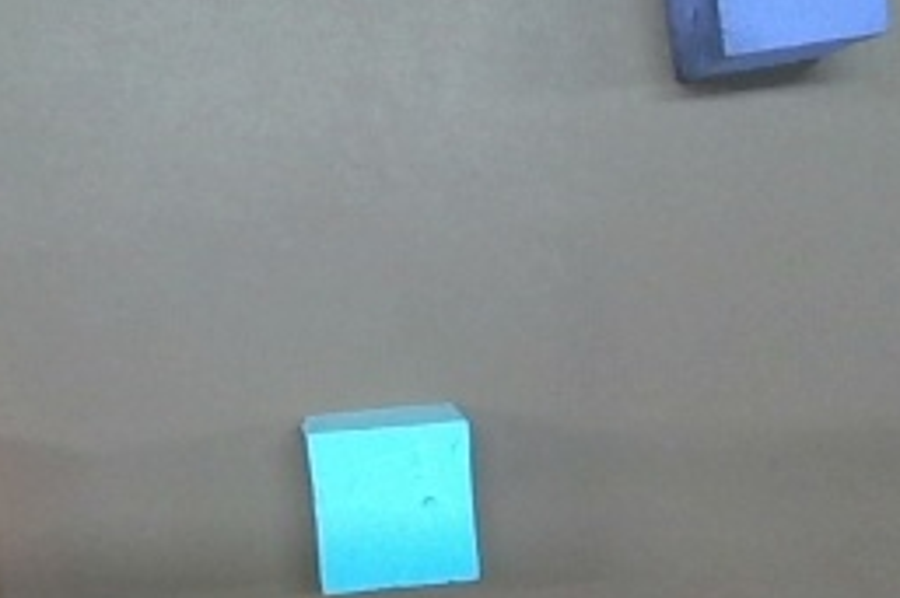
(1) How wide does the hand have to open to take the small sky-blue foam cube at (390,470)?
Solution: Something like 55 mm.
